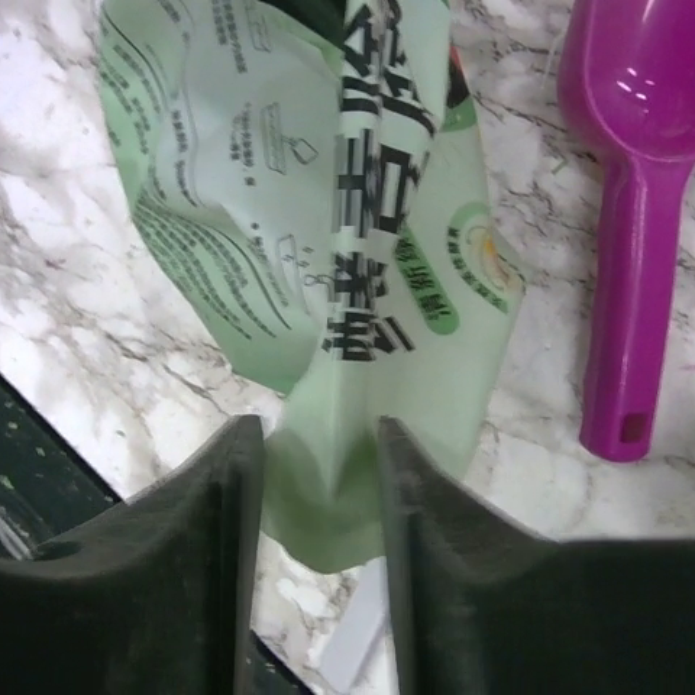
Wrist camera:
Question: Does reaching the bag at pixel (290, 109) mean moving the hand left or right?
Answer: left

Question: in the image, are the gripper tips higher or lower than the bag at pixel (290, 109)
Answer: lower

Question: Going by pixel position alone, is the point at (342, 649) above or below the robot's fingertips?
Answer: below

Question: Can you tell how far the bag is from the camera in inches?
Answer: 7.5

